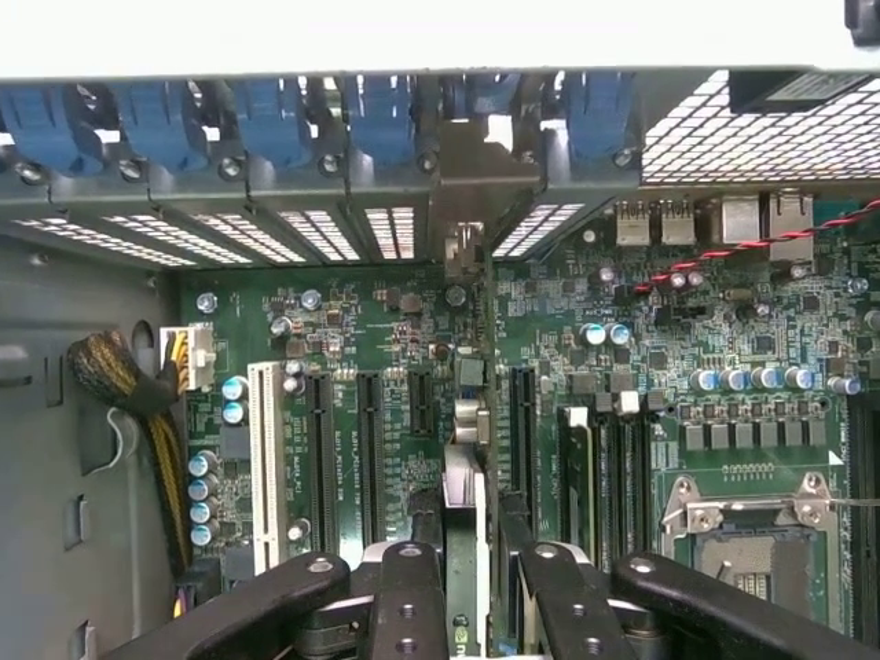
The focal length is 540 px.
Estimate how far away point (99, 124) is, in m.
0.105
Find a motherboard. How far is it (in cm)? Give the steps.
Location: (670, 418)
Edges: (214, 383), (848, 429)
Size in the image = sqrt((848 - 214)**2 + (429 - 383)**2) = 636 px
True size ~ 26.4 cm
Depth = focal length * true size / size in the image = 540 * 26.4 / 636 = 22.4 cm
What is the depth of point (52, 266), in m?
0.150
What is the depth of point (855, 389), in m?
0.219
